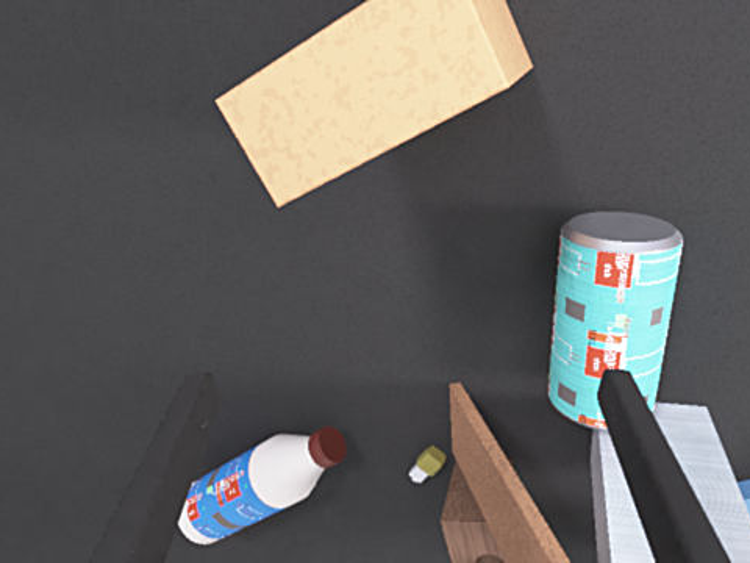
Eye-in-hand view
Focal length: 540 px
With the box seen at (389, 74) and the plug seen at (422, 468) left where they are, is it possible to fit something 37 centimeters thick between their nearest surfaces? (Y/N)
N
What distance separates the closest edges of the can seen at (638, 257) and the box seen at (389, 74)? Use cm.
9 centimeters
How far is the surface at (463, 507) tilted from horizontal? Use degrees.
90 degrees
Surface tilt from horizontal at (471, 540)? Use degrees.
0 degrees
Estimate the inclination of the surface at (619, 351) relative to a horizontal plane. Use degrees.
6 degrees
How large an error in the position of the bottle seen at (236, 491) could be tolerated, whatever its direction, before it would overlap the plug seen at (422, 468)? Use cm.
6 centimeters
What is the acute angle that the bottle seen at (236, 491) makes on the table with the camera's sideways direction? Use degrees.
40 degrees
